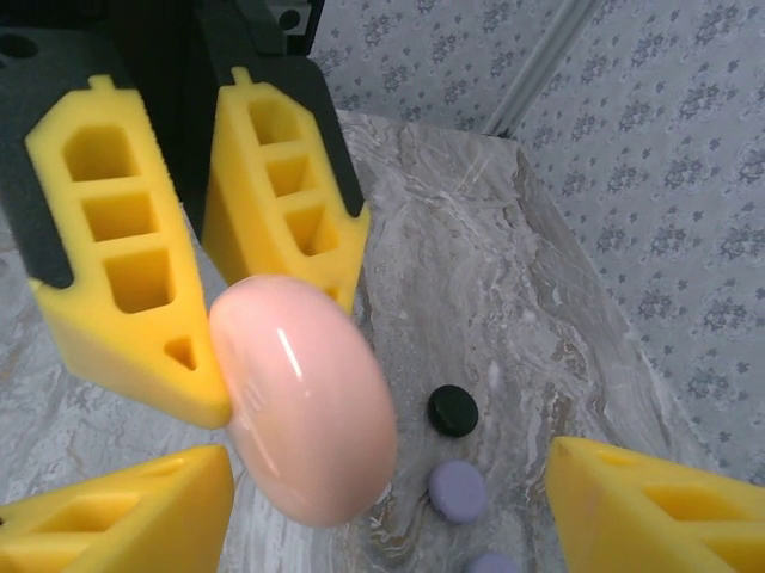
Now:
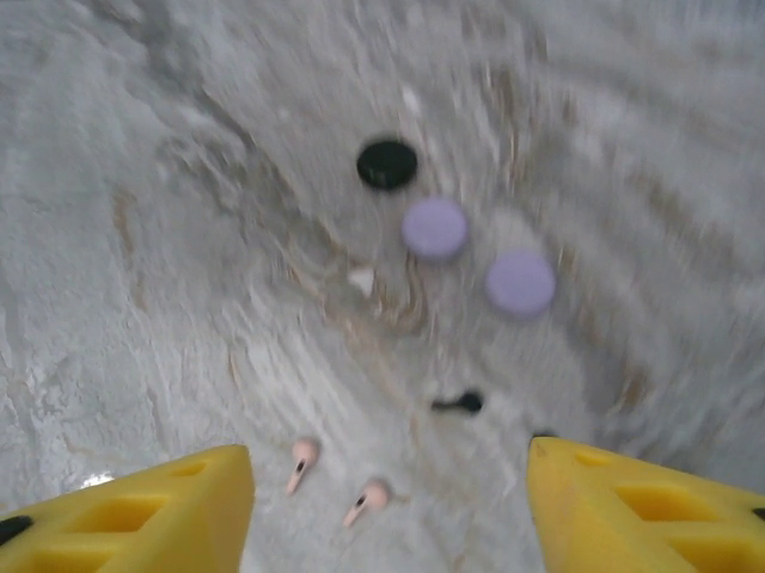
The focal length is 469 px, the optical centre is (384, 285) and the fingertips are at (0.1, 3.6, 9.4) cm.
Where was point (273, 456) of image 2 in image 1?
out of view
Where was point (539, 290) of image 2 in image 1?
out of view
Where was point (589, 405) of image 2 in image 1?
out of view
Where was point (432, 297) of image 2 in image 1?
[421, 544]
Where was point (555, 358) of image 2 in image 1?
out of view
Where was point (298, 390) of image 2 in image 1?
[273, 546]
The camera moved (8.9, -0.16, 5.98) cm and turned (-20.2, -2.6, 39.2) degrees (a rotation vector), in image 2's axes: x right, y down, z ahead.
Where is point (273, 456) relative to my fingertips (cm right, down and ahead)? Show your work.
Same point in image 1: out of view, so can't triangulate
Depth by eye ≈ 30.1 cm
Right of the camera = (x - centre x) · depth / focal length = (273 - 384) · 30.1 / 469 = -7.1 cm
Down from the camera = (y - centre y) · depth / focal length = (456 - 285) · 30.1 / 469 = 11.0 cm
From the fingertips = (right, down, depth) - fingertips = (-7.1, 11.0, 30.1) - (0.1, 3.6, 9.4) = (-7.2, 7.4, 20.7) cm
Between the fingers? no
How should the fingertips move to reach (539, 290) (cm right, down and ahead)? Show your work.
Same point in image 1: out of view, so can't triangulate
Depth by eye ≈ 31.9 cm
Right of the camera = (x - centre x) · depth / focal length = (539 - 384) · 31.9 / 469 = 10.5 cm
Down from the camera = (y - centre y) · depth / focal length = (290 - 285) · 31.9 / 469 = 0.3 cm
From the fingertips = (right, down, depth) - fingertips = (10.5, 0.3, 31.9) - (0.1, 3.6, 9.4) = (10.4, -3.3, 22.5) cm
Between the fingers? no
